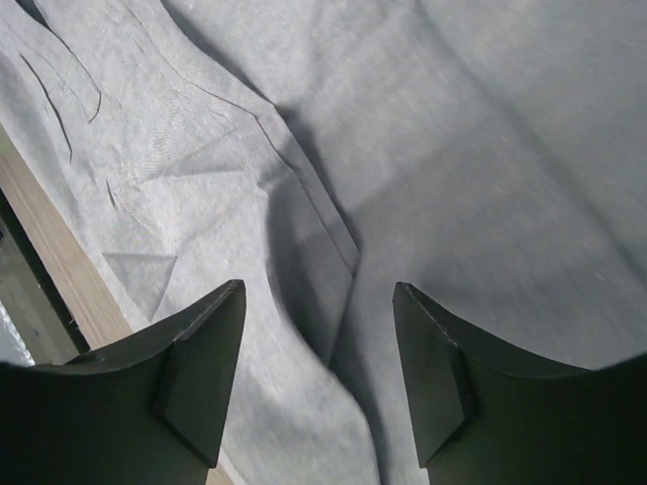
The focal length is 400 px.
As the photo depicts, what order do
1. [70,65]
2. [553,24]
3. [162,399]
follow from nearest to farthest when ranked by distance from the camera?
[162,399] < [553,24] < [70,65]

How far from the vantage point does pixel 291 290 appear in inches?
6.94

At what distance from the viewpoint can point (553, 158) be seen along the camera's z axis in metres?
0.118

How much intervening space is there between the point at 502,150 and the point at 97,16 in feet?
0.694

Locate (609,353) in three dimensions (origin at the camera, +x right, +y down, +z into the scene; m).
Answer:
(0.090, 0.035, 0.125)

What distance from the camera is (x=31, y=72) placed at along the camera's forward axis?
250mm

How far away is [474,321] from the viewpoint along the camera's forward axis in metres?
0.145

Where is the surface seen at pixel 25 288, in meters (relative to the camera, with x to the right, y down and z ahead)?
(-0.292, 0.045, 0.382)

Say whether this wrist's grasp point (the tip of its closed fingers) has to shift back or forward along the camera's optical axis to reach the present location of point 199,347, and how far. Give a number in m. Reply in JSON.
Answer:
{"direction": "back", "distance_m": 0.053}

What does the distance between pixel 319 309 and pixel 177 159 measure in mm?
103

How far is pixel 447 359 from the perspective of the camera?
0.085 m

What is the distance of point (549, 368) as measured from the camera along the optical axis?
0.068m

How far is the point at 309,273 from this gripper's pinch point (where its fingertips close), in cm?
2.6

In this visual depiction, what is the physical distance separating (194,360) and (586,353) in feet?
0.400

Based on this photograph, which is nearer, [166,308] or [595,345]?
[595,345]

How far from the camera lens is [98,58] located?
8.34 inches

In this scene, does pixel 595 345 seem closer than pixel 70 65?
Yes

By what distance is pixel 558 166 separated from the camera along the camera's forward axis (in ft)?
0.387

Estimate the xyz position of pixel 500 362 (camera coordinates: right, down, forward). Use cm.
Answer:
(3.3, 2.2, 7.3)

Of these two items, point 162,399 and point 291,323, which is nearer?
point 162,399

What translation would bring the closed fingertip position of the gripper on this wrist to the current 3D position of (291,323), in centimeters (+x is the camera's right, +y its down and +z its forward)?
(-1.2, 1.8, 2.5)

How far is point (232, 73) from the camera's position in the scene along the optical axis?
0.558 feet

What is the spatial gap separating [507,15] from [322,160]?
7.7cm

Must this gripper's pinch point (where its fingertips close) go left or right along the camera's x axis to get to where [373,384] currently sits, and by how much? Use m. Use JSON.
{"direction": "right", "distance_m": 0.025}

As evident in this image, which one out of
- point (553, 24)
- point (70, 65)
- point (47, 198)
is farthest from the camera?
point (47, 198)

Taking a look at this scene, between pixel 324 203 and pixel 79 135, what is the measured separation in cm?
17.8
